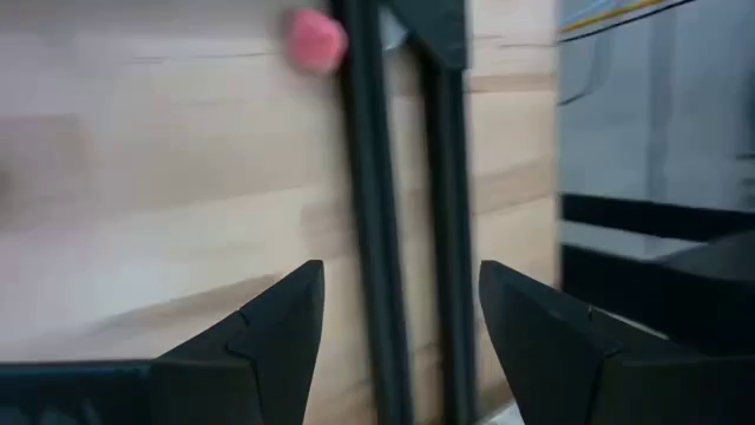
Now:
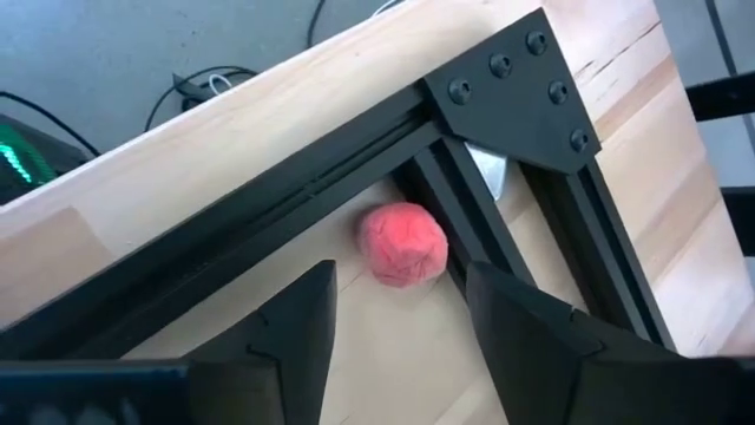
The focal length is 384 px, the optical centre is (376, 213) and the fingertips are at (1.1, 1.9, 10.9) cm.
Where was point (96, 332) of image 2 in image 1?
out of view
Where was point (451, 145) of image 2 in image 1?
out of view
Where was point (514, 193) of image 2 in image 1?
[409, 81]
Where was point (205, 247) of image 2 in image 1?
out of view
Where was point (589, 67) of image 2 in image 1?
[494, 40]
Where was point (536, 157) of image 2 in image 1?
[428, 39]
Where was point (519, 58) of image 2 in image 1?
out of view
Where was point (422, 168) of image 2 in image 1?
out of view
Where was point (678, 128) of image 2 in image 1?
[539, 125]
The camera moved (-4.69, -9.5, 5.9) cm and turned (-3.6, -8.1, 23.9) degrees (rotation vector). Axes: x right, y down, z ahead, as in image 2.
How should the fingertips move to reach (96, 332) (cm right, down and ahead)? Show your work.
Same point in image 1: out of view, so can't triangulate
Estimated depth ≈ 9.4 cm
Right of the camera = (x - centre x) * depth / focal length = (96 - 376) * 9.4 / 384 = -6.9 cm
Down from the camera = (y - centre y) * depth / focal length = (332 - 213) * 9.4 / 384 = 2.9 cm
Offset = (right, down, depth) - fingertips = (-6.9, 2.9, 9.4) - (1.1, 1.9, 10.9) = (-8.0, 1.0, -1.5) cm
Would the fingertips close on that exact spot? no
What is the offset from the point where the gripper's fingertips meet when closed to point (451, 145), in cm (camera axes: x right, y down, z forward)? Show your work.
Same point in image 1: out of view, so can't triangulate
Estimated depth ≈ 12.9 cm
Right of the camera = (x - centre x) * depth / focal length = (451 - 376) * 12.9 / 384 = 2.5 cm
Down from the camera = (y - centre y) * depth / focal length = (145 - 213) * 12.9 / 384 = -2.3 cm
Offset = (right, down, depth) - fingertips = (2.5, -2.3, 12.9) - (1.1, 1.9, 10.9) = (1.4, -4.2, 2.0) cm
Would the fingertips close on that exact spot? no
